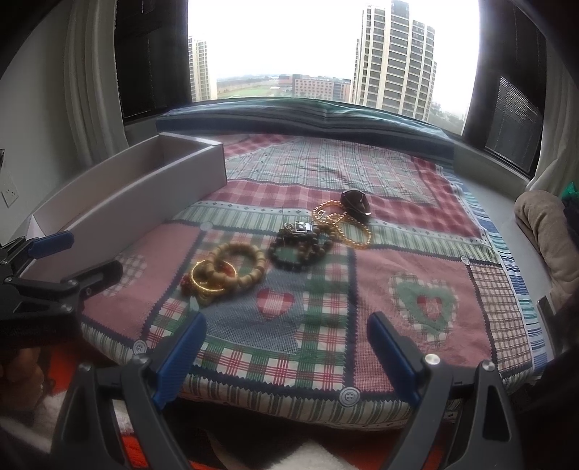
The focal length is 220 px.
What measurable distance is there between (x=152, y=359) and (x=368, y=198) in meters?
0.47

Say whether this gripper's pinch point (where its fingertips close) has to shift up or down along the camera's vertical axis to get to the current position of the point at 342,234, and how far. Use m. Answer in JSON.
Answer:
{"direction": "up", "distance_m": 0.062}

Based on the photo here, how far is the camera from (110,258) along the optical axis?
0.31 m

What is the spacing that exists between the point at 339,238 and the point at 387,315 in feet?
0.50

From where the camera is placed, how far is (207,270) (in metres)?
0.28

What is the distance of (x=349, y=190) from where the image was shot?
1.321 ft

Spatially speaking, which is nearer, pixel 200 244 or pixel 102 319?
pixel 102 319

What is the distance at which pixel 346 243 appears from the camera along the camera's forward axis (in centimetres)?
35.1

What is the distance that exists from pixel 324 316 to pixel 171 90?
43.02 inches

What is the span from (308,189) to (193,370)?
1.308ft

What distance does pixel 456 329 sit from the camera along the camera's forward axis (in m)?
0.23

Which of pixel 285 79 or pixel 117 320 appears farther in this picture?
pixel 285 79

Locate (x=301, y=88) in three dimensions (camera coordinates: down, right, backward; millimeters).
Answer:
(-648, 67, -717)

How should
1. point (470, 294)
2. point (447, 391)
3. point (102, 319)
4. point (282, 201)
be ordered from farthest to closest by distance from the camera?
point (282, 201), point (470, 294), point (102, 319), point (447, 391)

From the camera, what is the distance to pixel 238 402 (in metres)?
0.19

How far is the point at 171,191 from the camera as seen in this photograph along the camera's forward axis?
365mm

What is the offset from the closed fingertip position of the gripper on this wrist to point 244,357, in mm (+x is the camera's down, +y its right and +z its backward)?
(79, -45, -88)

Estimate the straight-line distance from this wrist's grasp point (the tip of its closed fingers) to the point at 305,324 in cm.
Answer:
13.4

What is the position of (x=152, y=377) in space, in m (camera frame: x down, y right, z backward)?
(0.048, -0.050, -0.063)

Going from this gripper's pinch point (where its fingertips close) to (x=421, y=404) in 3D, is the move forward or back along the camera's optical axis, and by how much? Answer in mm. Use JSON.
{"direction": "back", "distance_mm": 82}

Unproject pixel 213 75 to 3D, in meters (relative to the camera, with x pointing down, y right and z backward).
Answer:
(-0.755, -0.311, -0.703)

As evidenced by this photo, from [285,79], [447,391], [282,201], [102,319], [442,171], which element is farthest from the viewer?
[285,79]

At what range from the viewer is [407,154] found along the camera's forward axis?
66.2cm

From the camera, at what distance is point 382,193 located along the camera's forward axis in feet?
1.52

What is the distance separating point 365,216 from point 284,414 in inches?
13.12

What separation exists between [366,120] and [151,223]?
0.71 metres

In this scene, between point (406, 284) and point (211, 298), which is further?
point (406, 284)
